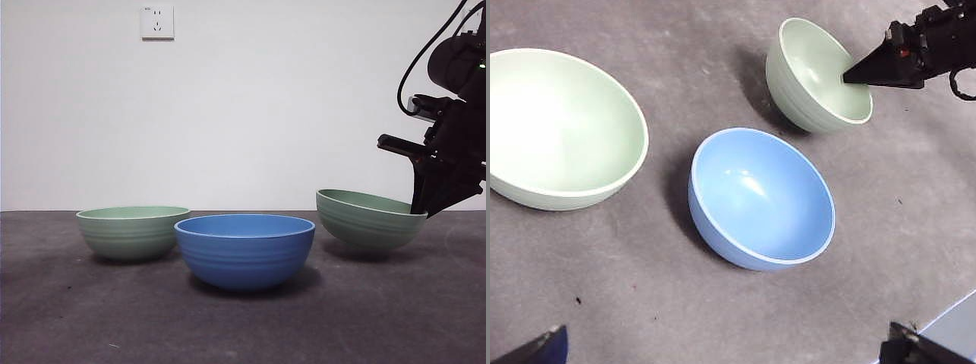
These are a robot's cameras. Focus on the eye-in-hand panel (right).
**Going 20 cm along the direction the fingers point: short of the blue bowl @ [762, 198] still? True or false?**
true

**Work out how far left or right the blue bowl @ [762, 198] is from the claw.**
right: 34 mm

